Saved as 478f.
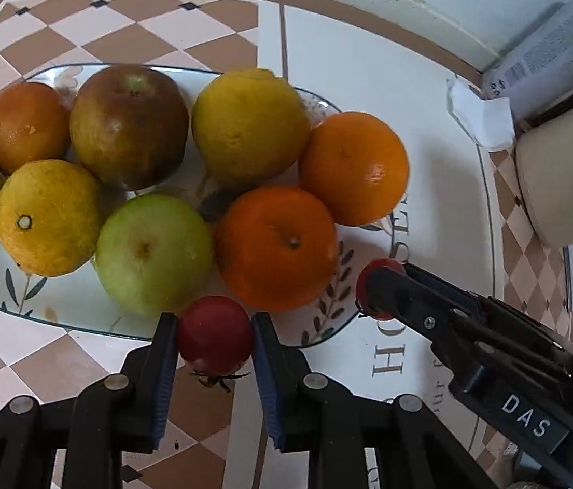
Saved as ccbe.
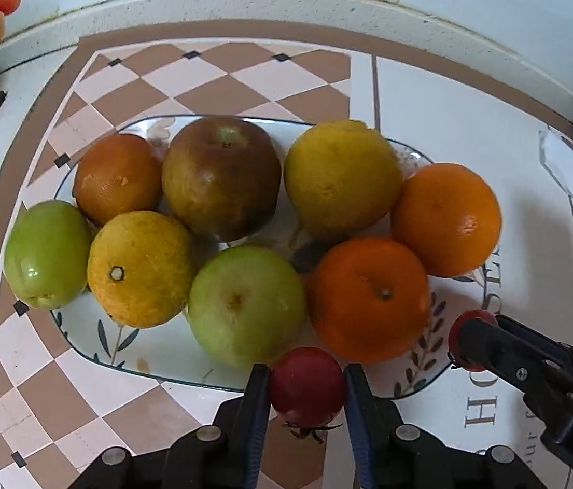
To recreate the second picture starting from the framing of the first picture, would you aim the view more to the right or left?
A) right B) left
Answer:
B) left
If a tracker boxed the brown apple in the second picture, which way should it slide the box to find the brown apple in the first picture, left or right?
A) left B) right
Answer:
A) left
